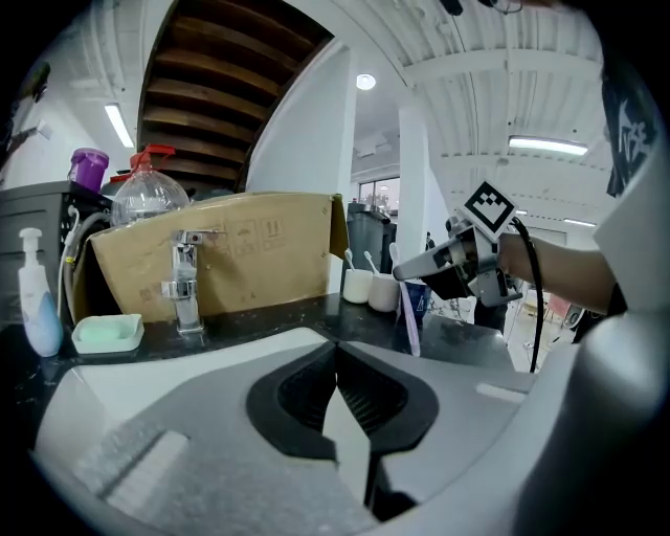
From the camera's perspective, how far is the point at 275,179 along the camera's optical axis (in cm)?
127.5

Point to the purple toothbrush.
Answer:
[409,322]

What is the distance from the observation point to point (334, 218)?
1.481ft

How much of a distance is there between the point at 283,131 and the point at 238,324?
1.72m

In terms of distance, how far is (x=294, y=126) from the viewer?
1.07 meters

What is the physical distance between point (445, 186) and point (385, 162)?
66.26 inches

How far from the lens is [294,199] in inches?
13.08

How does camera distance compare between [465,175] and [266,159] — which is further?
[465,175]

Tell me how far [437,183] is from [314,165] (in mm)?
3126

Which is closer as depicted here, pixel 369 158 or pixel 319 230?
pixel 319 230

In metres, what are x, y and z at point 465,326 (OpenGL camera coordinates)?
(0.326, -0.150, -0.312)

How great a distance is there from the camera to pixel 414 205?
4.216 feet

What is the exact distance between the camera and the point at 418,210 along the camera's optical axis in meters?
1.26

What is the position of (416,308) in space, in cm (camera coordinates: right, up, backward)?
(19.5, -10.1, -34.5)

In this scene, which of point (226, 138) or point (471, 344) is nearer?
point (471, 344)

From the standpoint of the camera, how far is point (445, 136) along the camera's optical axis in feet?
6.53

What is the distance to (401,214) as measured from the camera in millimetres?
1374

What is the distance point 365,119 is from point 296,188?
376.6cm
